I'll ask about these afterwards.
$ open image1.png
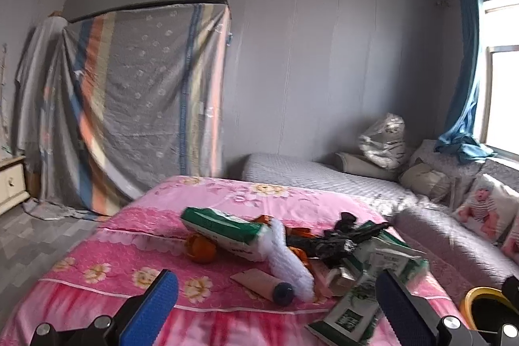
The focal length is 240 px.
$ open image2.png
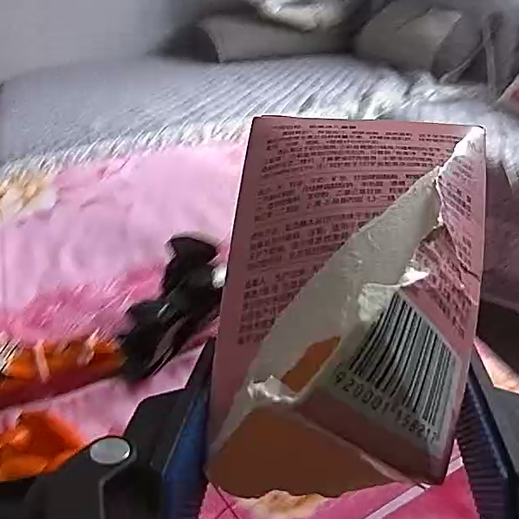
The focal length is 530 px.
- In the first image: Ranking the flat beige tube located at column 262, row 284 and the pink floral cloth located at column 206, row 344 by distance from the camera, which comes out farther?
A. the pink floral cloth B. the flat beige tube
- B.
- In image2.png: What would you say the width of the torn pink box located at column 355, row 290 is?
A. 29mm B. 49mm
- B.
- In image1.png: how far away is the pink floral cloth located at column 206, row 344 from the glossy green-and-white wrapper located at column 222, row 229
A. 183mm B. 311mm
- A.
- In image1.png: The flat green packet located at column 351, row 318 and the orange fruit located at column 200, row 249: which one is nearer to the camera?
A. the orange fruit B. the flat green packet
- B.
